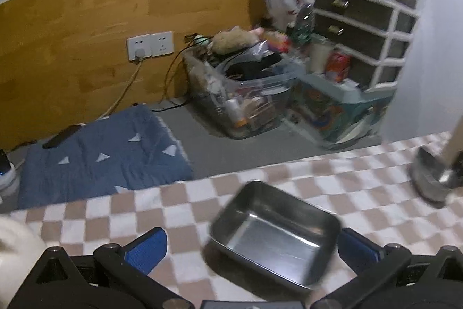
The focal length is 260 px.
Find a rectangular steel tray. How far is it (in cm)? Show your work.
Location: (275, 237)
Edge pixels: (224, 207), (331, 261)
Size in pixels = √((331 - 224)² + (261 - 207)²) = 120 px
True size ≈ 13.7 cm
Distance = focal length × true size / size in pixels = 260 × 13.7 / 120 = 29.7 cm
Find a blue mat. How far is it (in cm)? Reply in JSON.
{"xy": [104, 160], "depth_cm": 60.8}
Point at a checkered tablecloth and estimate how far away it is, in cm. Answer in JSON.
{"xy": [373, 194], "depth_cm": 37.3}
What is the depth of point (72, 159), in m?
0.60
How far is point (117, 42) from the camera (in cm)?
70.6
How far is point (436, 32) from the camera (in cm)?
57.3
